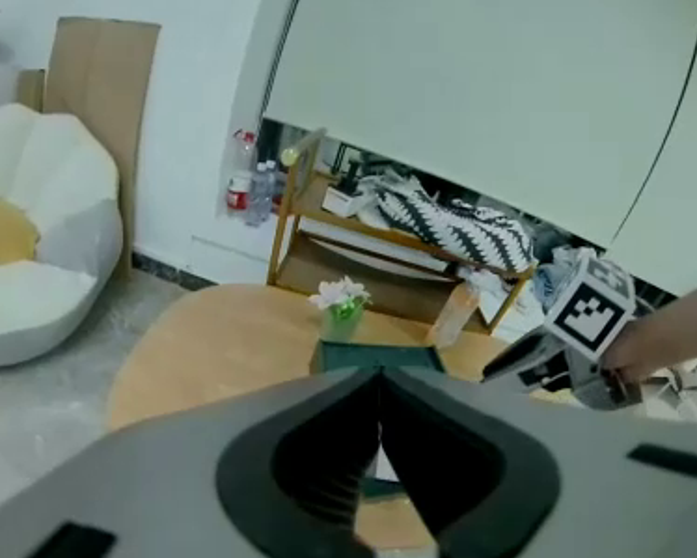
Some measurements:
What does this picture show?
It shows a gripper's view of a round wooden table in a room, with a flower pot and a dark green object on the table and a cluttered wooden rack behind it.
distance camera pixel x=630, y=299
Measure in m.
0.183 metres
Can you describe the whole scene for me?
A gripper reaches over a round wooden table that holds a dark green object and a small green pot of pale flowers, while a hand on the right holds another device with a black and white marker cube. Behind the table is a wooden rack with a black and white patterned cloth and other items on it, with plastic bottles beside it. A padded white chair with a yellow cushion and a sheet of cardboard are on the left.
